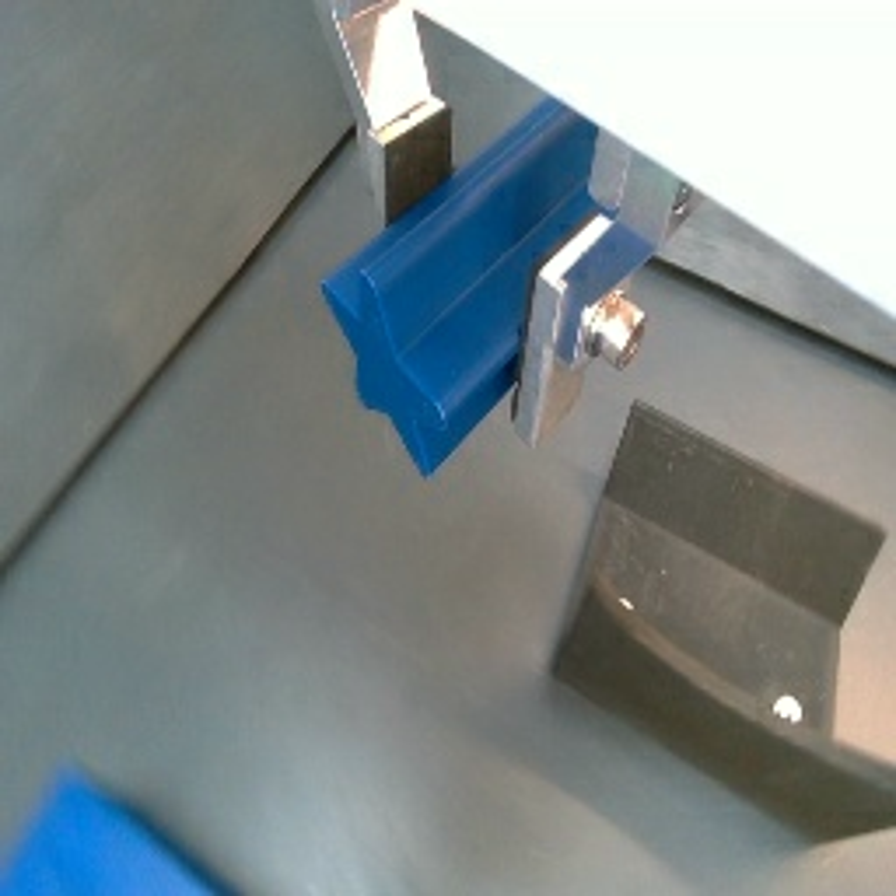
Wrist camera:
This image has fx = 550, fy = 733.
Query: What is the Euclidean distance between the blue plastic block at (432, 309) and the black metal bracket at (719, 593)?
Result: 206 mm
